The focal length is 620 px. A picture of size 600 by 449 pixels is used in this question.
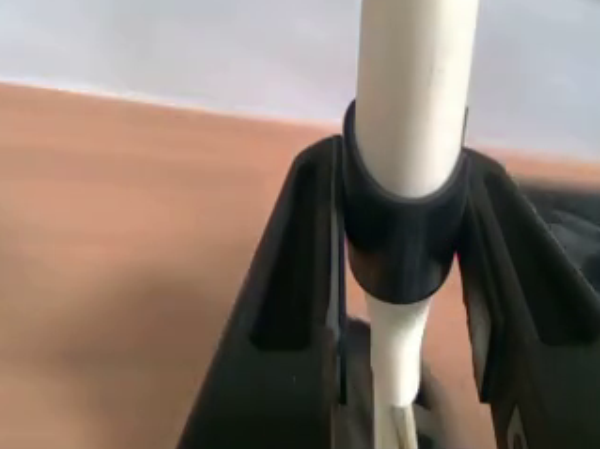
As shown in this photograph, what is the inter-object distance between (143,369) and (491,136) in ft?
2.23

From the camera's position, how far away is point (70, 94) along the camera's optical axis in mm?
712

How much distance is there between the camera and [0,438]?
1.547 feet

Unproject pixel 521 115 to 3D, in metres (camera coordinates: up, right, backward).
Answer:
(0.177, 0.359, -0.950)

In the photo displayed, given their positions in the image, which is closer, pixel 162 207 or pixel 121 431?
pixel 121 431

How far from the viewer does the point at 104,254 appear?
599 mm

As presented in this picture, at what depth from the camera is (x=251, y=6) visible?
0.70 metres

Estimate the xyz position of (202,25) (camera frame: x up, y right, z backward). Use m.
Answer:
(0.234, -0.114, -0.712)

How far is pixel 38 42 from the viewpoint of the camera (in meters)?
0.70

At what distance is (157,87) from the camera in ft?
2.54

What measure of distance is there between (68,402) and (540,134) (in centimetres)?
82.9

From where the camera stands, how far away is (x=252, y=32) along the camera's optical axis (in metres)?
0.73

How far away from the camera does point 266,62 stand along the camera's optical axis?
30.43 inches

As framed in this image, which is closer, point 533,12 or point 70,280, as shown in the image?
point 70,280

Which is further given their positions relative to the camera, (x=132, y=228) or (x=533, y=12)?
(x=533, y=12)

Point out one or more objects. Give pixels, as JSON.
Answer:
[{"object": "white handle", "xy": [424, 0]}]

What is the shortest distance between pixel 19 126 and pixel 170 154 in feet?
0.51

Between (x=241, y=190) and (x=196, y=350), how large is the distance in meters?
0.21
